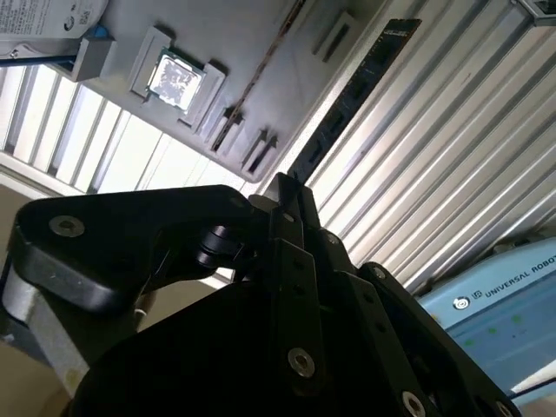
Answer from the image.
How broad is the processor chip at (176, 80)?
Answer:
3.5 cm
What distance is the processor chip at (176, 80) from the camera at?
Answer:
26.8 cm
